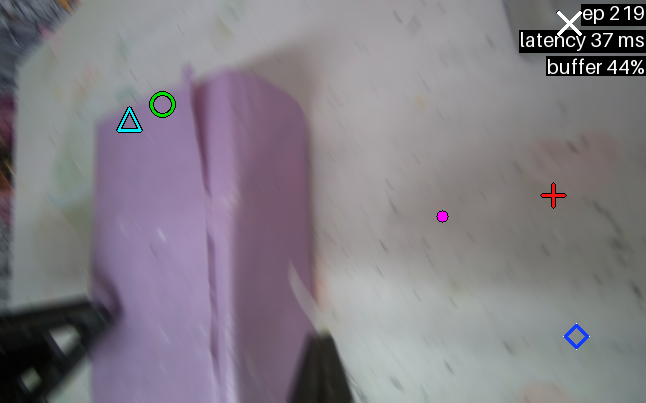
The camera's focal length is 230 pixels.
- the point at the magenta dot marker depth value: 14.9 cm
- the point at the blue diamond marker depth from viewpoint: 11.9 cm
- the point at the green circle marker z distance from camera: 14.2 cm
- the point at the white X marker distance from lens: 11.9 cm
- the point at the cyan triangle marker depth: 15.7 cm
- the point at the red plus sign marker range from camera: 12.9 cm
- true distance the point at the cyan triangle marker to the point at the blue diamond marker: 28.9 cm
